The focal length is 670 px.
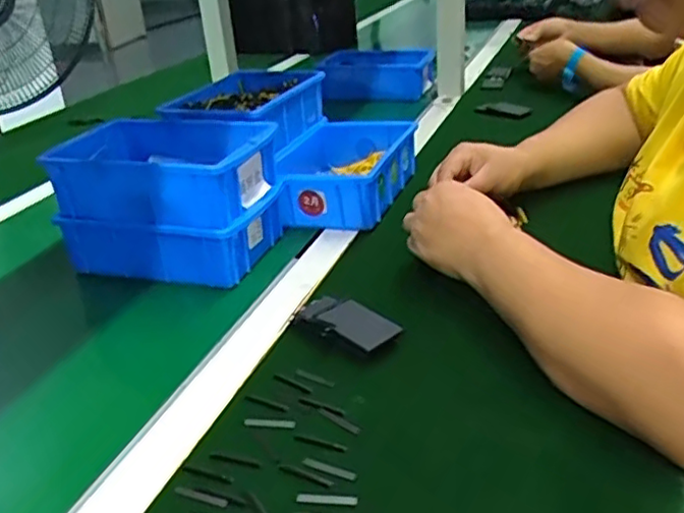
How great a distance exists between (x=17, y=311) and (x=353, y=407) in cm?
37.4

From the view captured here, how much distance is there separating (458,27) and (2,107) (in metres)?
0.962

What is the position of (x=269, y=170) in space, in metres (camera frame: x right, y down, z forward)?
(-0.075, -0.088, 0.692)

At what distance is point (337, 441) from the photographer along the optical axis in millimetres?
438

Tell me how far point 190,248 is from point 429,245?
219 mm

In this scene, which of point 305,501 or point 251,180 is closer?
point 305,501

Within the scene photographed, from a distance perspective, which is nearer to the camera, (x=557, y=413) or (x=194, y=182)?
(x=557, y=413)

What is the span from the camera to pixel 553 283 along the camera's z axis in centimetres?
48.8

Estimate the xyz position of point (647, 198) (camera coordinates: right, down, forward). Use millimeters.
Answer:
(286, -54, 630)

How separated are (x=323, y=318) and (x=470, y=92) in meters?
1.031

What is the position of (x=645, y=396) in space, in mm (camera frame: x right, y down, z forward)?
(182, 84, 403)

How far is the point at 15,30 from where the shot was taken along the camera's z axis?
136.1 centimetres

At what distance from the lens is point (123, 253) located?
655mm

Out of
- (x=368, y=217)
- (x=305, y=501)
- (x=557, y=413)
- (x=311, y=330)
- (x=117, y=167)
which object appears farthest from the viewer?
(x=368, y=217)

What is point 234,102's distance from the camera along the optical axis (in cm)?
86.2

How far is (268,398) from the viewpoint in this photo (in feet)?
1.580

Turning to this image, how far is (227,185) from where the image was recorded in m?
0.607

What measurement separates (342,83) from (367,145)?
0.520 meters

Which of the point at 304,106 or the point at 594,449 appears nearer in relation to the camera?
the point at 594,449

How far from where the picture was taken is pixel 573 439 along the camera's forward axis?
42.2 centimetres

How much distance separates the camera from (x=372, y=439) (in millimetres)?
434

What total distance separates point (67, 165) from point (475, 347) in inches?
16.04

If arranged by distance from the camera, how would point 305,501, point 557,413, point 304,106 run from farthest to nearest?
point 304,106 > point 557,413 > point 305,501
